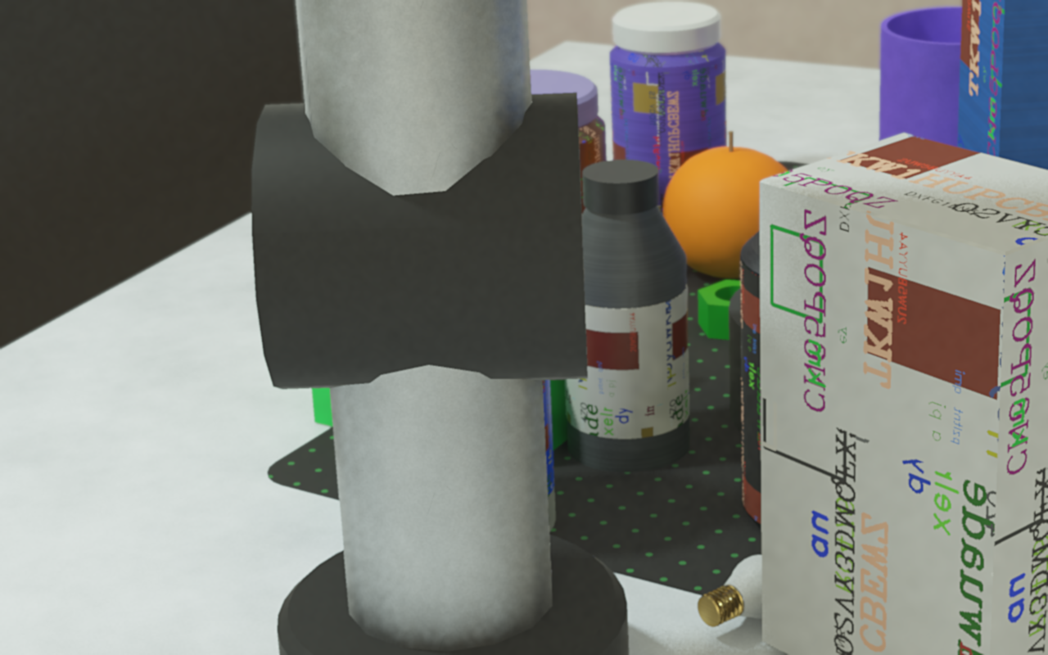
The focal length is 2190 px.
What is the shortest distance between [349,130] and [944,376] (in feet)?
0.627

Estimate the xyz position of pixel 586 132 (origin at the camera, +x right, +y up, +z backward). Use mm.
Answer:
(30, 93, -1042)

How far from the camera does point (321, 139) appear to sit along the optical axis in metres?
0.646

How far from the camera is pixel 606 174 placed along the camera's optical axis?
86.0 cm

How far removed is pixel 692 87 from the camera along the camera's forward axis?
112.0 centimetres

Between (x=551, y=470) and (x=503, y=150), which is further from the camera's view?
(x=551, y=470)

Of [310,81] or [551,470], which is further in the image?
[551,470]

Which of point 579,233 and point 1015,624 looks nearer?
point 579,233

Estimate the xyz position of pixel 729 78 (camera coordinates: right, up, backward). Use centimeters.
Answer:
(13.3, 16.1, -141.7)

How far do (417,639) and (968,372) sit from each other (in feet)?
0.630

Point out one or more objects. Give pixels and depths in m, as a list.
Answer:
- bottle (630, 327): 0.861 m

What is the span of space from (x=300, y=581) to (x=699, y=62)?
0.467 m

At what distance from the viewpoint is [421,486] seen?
0.673 meters

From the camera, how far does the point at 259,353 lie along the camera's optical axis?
1.021 meters

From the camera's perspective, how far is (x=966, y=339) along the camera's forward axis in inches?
25.30

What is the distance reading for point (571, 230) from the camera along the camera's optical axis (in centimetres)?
63.3

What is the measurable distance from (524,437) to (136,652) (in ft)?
0.598

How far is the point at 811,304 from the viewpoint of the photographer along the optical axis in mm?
690
